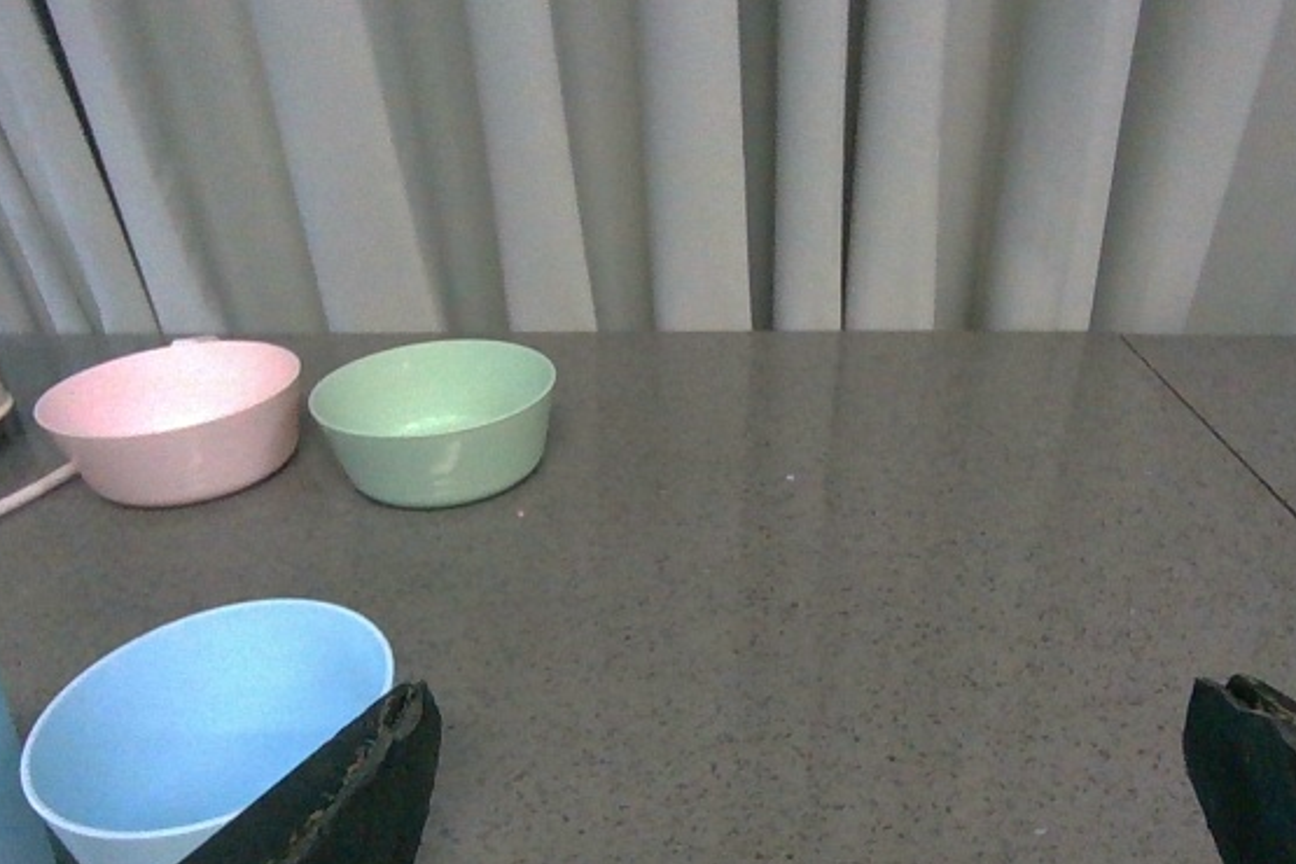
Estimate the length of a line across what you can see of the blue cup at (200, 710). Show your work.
Physical size ≈ 7.6 cm
Edges: (54, 830), (328, 605)
Size in pixels = √((328 - 54)² + (830 - 605)²) = 355 px
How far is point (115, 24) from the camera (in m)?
0.57
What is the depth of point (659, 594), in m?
0.38
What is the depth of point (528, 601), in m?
0.38
